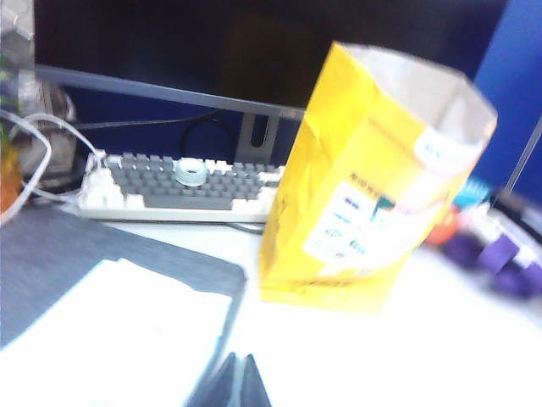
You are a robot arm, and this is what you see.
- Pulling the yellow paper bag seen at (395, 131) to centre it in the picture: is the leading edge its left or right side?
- Left.
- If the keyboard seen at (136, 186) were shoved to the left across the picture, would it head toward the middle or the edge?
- The edge.
